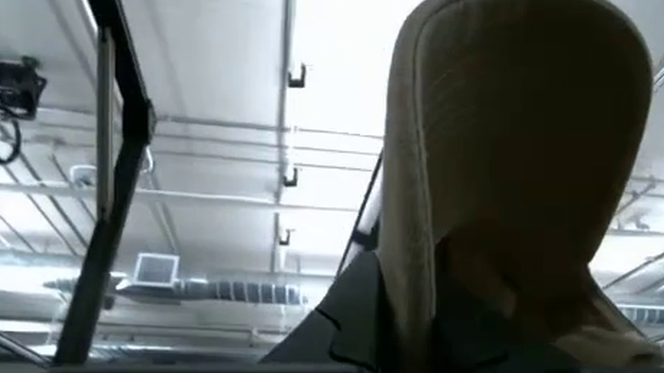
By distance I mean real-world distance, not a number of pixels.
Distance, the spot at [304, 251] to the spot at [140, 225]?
roughly 4.7 feet
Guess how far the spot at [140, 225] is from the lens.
roughly 12.9 feet
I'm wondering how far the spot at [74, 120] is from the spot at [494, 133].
roughly 10.7 feet
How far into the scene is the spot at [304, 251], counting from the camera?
roughly 13.8 feet
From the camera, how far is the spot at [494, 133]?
roughly 0.5 feet
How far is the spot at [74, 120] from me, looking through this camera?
roughly 9.6 feet
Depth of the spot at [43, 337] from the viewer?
roughly 15.6 feet
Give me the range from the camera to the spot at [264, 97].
roughly 9.3 feet
